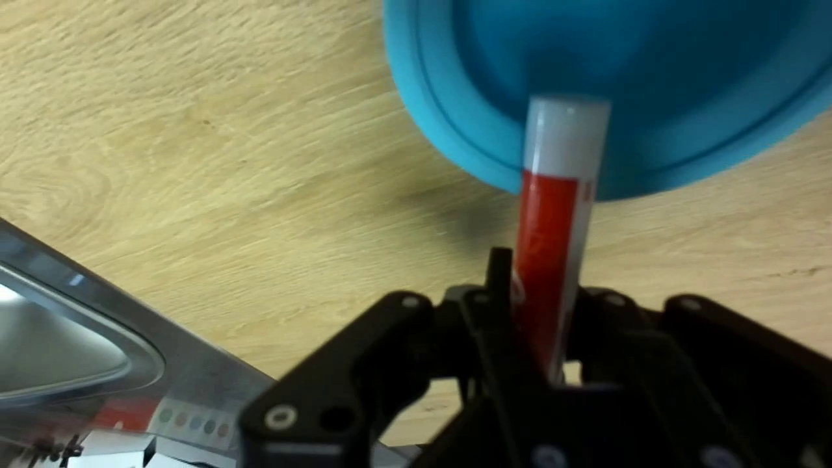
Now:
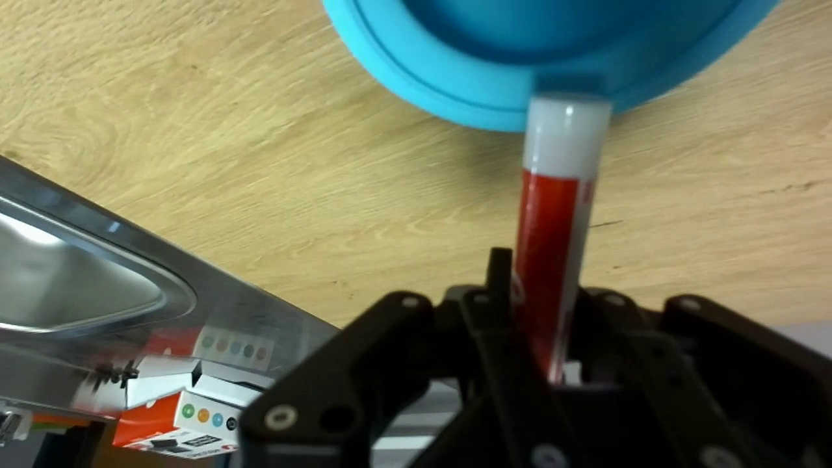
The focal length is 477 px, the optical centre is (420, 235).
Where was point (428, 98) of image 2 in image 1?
[477, 162]
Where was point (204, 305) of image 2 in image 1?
[170, 374]
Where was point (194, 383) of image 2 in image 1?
[145, 463]
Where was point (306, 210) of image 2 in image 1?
[301, 276]
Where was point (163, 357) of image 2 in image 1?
[113, 431]
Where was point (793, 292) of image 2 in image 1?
hidden
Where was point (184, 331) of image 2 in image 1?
[141, 402]
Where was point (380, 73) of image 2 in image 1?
[431, 133]
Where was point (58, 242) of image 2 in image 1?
[17, 298]
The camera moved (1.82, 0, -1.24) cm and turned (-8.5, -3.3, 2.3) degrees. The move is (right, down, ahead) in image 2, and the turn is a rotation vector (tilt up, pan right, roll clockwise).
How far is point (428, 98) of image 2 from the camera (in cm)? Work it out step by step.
Same point in image 1: (477, 162)
Lens distortion: small
Corrected for the turn = (477, 162) rotated by (8.5, 3.3, -2.3) degrees = (503, 83)
Parallax in x = 503 − 428 = 75 px
Pixels from centre = 503 − 420 = 83 px
Depth = (focal length × move right − pixels from centre × move ahead) / parallax = (477 × 1.82 − 83 × (-1.24)) / 75 = (868.14 − (-102.92)) / 75 = 971.06 / 75 = 12.9 cm
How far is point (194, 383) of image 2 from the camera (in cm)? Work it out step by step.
Same point in image 1: (145, 463)
Lens distortion: small
Corrected for the turn = (145, 463) rotated by (8.5, 3.3, -2.3) degrees = (202, 385)
Parallax in x = 202 − 194 = 8 px, too small to triangulate
Estimated depth ≈ 73.4 cm
